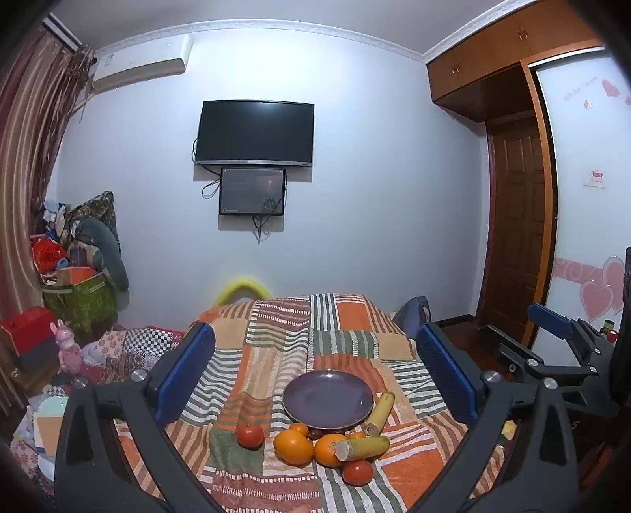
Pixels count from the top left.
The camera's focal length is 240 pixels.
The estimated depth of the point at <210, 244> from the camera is 55.2 inches.
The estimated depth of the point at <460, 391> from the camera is 2.7 inches.
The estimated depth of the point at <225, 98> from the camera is 49.6 inches.
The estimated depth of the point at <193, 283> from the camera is 55.5 inches.
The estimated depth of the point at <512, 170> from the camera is 59.0 inches.
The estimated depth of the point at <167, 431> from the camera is 11.3 inches.
